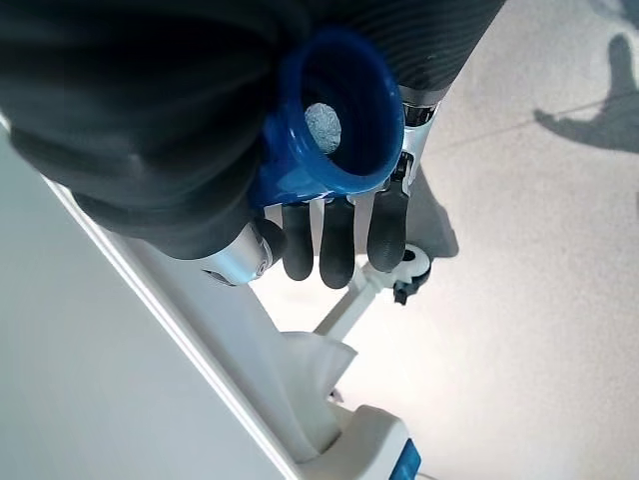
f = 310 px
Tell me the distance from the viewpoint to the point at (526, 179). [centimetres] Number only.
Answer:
50.9
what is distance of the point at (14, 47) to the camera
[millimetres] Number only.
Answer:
43
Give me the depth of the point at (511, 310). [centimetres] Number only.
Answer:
65.6
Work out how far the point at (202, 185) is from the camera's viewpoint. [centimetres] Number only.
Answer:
6.0
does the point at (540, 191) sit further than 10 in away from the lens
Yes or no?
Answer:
yes
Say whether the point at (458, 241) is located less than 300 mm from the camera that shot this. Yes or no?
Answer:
no
